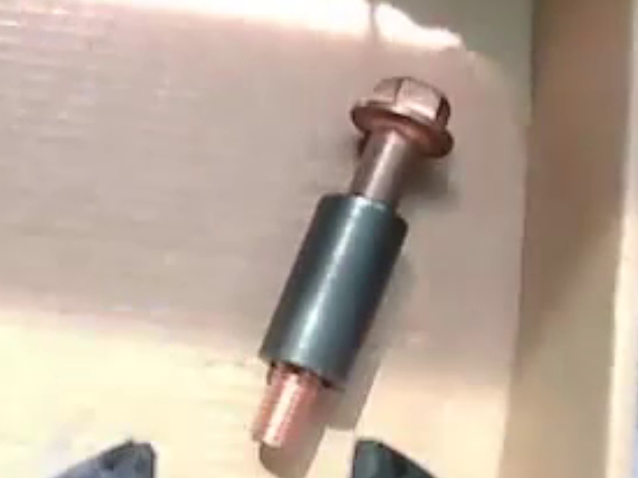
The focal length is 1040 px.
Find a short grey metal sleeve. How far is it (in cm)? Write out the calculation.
Position in the image: (353, 240)
Endpoints: (302, 368), (370, 201)
Apparent size = sqrt((370 - 302)^2 + (368 - 201)^2) = 180 px
True size: about 3.3 cm
Depth = focal length * true size / apparent size = 1040 * 3.3 / 180 = 19.1 cm
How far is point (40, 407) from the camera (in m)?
0.202
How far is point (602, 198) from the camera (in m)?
0.167
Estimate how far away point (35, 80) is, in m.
0.213
